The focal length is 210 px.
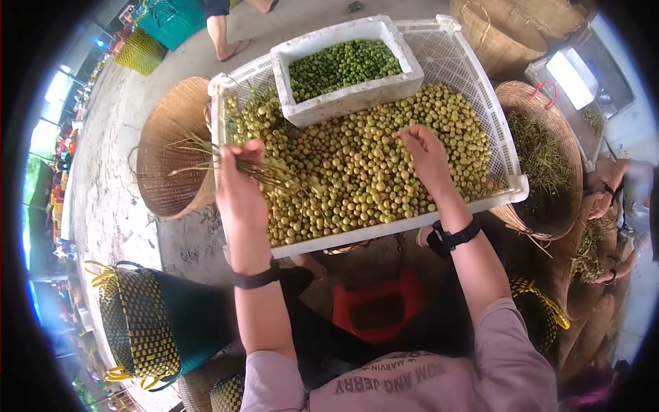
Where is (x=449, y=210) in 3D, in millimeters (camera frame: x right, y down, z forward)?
(163, -6, 306)

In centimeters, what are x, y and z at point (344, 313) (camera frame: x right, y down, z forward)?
(-0.6, 36.5, 72.3)

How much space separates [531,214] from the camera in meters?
0.56

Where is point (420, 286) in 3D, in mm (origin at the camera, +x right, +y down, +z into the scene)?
(350, 340, 914)

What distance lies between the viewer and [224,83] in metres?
0.50

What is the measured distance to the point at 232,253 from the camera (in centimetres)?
25.0

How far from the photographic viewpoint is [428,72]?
1.514ft

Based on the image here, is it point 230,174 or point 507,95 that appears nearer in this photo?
point 230,174

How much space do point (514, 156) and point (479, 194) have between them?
6.08 inches

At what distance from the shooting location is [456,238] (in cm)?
31.3

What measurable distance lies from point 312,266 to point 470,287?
26.82 inches

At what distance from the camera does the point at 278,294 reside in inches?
11.87

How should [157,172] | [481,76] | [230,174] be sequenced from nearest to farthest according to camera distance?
1. [230,174]
2. [481,76]
3. [157,172]

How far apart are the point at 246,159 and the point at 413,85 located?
382mm

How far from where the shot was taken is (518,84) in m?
0.49

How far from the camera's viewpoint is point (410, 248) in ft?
3.02

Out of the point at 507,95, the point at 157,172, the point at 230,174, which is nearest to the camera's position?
the point at 230,174

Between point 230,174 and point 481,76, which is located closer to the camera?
point 230,174

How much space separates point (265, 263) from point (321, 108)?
332mm

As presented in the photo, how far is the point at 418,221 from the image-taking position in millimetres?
441

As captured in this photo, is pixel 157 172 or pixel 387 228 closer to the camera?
pixel 387 228

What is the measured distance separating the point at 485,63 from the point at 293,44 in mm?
1048

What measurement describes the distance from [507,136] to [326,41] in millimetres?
532
